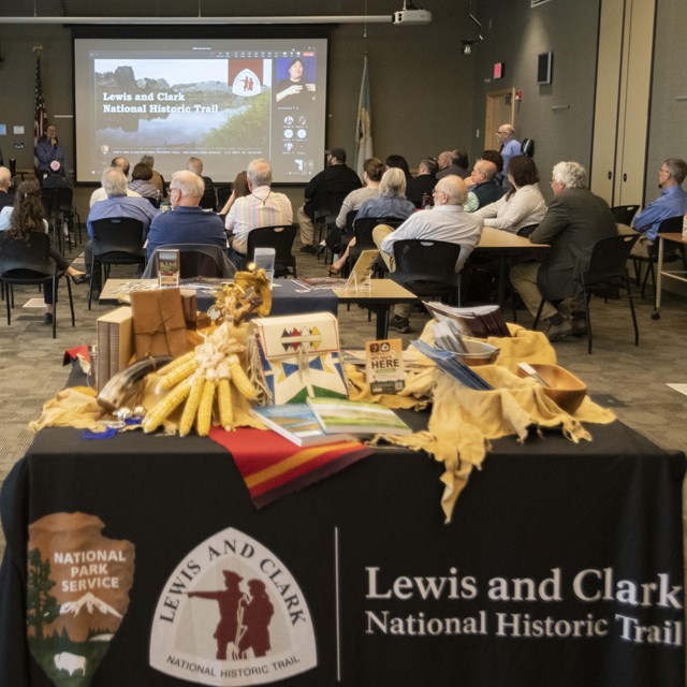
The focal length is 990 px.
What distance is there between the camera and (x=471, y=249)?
6449mm

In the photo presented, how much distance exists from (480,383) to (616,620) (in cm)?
62

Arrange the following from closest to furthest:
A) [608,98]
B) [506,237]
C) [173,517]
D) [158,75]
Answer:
[173,517] < [506,237] < [608,98] < [158,75]

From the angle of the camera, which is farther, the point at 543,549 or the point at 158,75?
the point at 158,75

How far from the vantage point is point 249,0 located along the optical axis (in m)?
15.1

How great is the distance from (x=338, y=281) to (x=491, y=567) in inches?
114

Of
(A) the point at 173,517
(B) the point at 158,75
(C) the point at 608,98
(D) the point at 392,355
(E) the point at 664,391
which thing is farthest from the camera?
(B) the point at 158,75

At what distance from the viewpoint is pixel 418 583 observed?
7.33ft

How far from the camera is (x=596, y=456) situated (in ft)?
7.25

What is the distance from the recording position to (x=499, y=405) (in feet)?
7.61

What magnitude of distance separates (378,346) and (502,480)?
582mm

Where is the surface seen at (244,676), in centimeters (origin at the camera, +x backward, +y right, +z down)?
(-220, -22, 74)

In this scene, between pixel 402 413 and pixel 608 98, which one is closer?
pixel 402 413

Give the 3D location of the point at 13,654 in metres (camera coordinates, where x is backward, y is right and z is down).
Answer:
(-2.15, -0.72, 0.68)

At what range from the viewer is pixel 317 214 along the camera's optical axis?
10867 mm

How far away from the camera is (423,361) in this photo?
9.46 feet

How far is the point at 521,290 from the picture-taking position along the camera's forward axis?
7160 millimetres

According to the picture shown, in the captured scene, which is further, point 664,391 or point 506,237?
point 506,237

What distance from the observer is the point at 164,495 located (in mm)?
2184

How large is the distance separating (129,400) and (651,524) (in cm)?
126

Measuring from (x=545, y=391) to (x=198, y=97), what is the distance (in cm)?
1371

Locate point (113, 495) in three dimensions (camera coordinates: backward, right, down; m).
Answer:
(-2.18, -0.51, 0.34)

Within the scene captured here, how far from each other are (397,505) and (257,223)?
4.96 m
